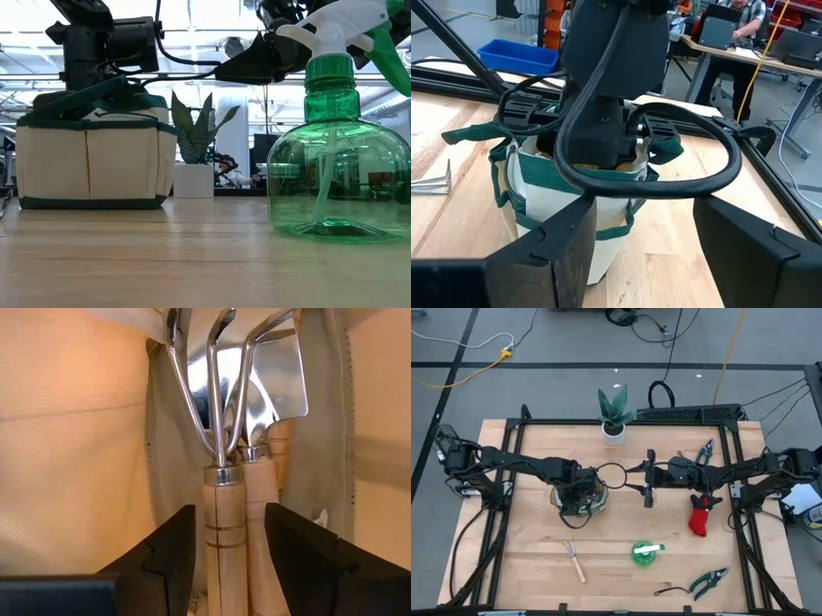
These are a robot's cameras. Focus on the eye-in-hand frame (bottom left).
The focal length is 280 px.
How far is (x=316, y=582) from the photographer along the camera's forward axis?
0.07 metres

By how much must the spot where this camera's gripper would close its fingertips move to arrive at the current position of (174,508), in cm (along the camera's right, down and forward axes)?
(-2.4, 0.2, 2.5)

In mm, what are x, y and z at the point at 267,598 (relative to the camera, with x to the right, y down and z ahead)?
(23, 51, 102)

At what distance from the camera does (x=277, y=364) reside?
0.352ft

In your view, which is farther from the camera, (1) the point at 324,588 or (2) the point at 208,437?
(2) the point at 208,437

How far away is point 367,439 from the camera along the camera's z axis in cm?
12.8

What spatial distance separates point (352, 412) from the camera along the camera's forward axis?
12.7 centimetres

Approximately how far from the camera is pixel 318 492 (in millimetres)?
136

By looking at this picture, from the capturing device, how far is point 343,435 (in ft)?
0.43

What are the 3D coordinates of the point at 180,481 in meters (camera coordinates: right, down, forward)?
(-0.012, 0.009, 0.131)

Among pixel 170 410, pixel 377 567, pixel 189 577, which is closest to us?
pixel 377 567

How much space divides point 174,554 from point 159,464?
0.222 ft

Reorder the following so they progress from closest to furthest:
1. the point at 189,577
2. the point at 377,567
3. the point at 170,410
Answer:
the point at 377,567
the point at 189,577
the point at 170,410

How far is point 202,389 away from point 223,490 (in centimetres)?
3.9

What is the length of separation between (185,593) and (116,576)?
0.165ft

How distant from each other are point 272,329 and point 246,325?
1.0 cm

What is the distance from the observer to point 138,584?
0.141 ft

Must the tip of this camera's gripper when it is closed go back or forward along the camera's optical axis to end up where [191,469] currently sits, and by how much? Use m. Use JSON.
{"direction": "forward", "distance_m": 0.020}

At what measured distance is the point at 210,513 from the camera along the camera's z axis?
9.9 cm

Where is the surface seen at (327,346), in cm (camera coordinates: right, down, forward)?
(5.3, -5.1, 12.1)

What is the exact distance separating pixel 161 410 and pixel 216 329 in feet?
0.14

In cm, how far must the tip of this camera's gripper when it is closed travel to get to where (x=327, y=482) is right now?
5.8

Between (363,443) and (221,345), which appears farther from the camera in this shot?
(363,443)

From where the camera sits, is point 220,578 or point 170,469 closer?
point 220,578

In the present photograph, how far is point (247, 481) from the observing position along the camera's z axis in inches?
4.06

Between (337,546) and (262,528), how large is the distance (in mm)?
36

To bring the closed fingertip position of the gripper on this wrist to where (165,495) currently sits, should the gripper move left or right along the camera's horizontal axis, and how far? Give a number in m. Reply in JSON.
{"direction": "left", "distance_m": 0.028}
